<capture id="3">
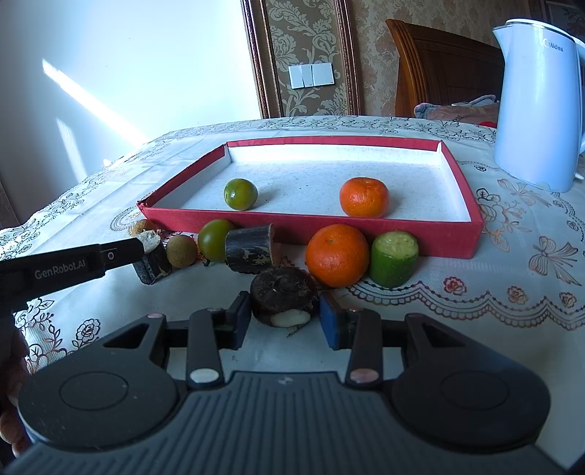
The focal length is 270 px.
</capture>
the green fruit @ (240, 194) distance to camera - 269 mm
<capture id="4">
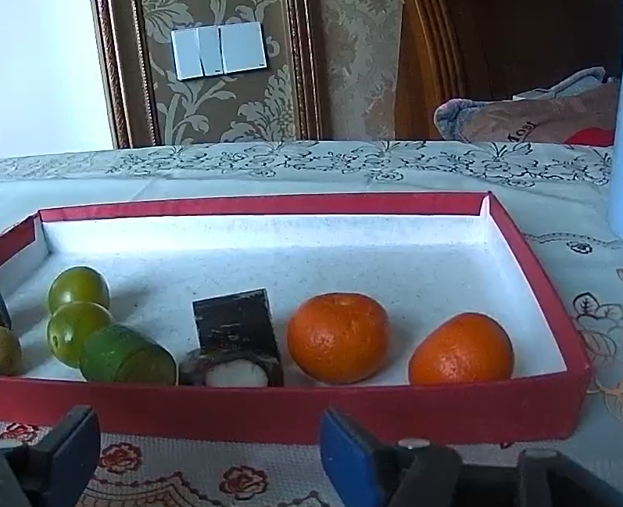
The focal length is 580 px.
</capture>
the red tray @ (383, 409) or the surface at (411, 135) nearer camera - the red tray @ (383, 409)
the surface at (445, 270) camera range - 340 mm
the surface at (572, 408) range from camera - 202 mm
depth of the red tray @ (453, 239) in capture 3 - 168 mm
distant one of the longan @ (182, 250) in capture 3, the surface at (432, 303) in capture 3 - the longan @ (182, 250) in capture 3
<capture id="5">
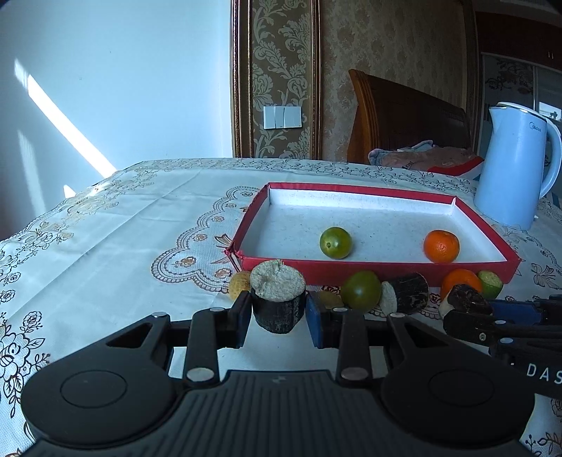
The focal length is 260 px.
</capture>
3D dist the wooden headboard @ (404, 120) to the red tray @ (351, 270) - 1454 mm
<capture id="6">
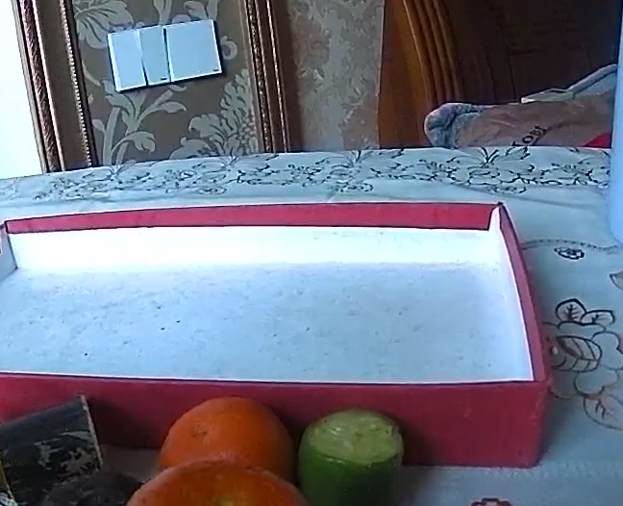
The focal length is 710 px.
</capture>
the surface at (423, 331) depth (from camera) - 327 mm
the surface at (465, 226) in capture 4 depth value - 367 mm
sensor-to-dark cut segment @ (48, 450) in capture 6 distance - 215 mm
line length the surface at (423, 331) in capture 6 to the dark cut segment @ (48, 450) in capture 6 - 179 mm
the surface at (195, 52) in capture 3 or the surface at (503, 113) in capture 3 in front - the surface at (503, 113) in capture 3
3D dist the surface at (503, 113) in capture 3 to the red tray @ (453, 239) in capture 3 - 282 mm
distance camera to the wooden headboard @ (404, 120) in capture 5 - 1304 mm
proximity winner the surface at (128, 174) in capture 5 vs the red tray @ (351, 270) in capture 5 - the red tray @ (351, 270) in capture 5
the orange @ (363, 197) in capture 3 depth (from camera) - 220 mm
